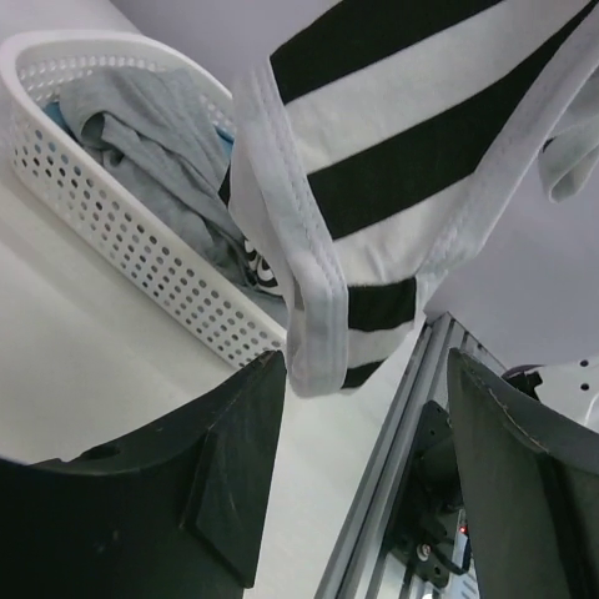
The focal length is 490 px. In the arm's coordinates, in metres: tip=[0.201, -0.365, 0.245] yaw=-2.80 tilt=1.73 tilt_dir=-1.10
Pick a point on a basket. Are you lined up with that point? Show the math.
Basket: at (56, 169)
Going straight down, the gripper lands at: (353, 372)
Error right in the picture ≈ -0.155 m
Error up in the picture ≈ 0.223 m
Picture right, in the arm's axes = (cos(yaw), sin(yaw)) = (cos(-2.80), sin(-2.80)) = (-0.942, -0.335)
Picture up, in the arm's axes = (-sin(yaw), cos(yaw)) = (0.335, -0.942)
Move = error right · picture right + error up · picture up = -0.155 · (-0.942, -0.335) + 0.223 · (0.335, -0.942) = (0.221, -0.158) m
New position = tip + move = (0.201, -0.365) + (0.221, -0.158) = (0.422, -0.523) m
Length of the move = √(0.221² + (-0.158)²) = 0.272 m
Lined up (within 0.02 m)? 0.272 ≥ 0.02, so no
